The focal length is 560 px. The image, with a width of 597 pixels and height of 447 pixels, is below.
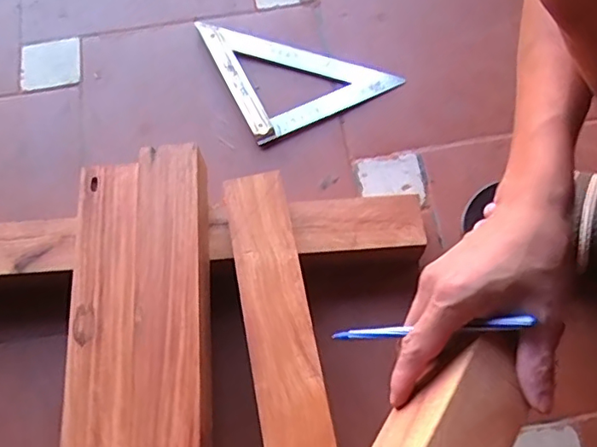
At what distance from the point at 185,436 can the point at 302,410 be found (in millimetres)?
92

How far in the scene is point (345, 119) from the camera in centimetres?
65.8

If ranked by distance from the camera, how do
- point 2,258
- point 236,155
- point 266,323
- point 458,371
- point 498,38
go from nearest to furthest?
point 458,371 → point 266,323 → point 2,258 → point 236,155 → point 498,38

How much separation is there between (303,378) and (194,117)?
1.115ft

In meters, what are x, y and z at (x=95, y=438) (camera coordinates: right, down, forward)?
(-0.158, 0.167, 0.437)

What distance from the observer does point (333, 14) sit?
0.713 metres

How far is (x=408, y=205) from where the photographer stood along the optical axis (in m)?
0.552

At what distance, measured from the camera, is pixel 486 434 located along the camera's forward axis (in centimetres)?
34.6

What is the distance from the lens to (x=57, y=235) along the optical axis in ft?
1.816

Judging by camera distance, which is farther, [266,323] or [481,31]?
[481,31]

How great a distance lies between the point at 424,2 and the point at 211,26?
0.277m

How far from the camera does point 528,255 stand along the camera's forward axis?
1.137 feet

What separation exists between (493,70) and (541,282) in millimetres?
410

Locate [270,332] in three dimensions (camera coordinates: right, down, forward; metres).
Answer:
(-0.023, 0.090, 0.467)

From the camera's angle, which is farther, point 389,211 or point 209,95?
point 209,95

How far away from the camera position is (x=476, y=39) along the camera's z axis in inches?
27.64

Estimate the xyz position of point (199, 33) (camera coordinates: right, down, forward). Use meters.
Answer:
(-0.123, -0.236, 0.700)

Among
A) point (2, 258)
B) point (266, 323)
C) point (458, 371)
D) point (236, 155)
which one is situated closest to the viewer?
point (458, 371)

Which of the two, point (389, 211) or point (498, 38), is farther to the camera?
point (498, 38)

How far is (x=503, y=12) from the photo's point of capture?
714mm

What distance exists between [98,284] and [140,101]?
26.7 cm

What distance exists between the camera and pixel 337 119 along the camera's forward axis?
2.156ft

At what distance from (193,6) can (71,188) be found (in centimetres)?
28.8
